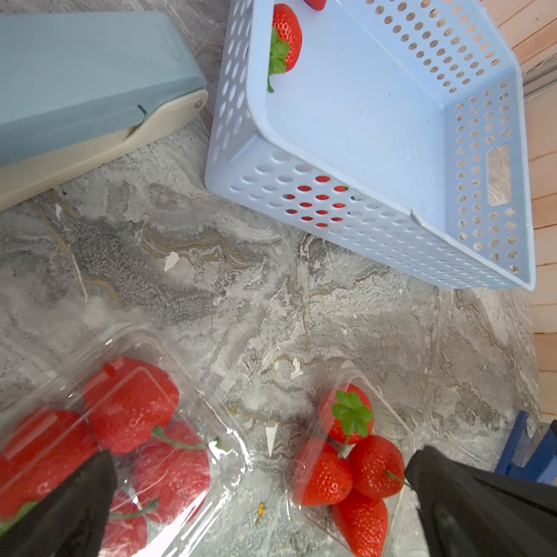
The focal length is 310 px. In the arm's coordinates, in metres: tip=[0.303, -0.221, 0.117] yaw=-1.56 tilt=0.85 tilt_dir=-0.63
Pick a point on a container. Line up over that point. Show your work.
Container: pixel (381, 152)
Going straight down, the gripper lands at: (182, 417)
Error right in the picture ≈ 0.208 m
Error up in the picture ≈ 0.214 m
Picture right, in the arm's axes = (cos(yaw), sin(yaw)) = (cos(-1.56), sin(-1.56)) = (0.011, -1.000)
Picture up, in the arm's axes = (-sin(yaw), cos(yaw)) = (1.000, 0.011)
Move = error right × picture right + error up × picture up = 0.208 × (0.011, -1.000) + 0.214 × (1.000, 0.011) = (0.216, -0.206) m
Target = tip + move = (0.303, -0.221) + (0.216, -0.206) = (0.519, -0.427) m
Distance to move = √(0.216² + (-0.206)²) = 0.298 m
Lined up to begin with (within 0.02 m)? 0.298 ≥ 0.02, so no
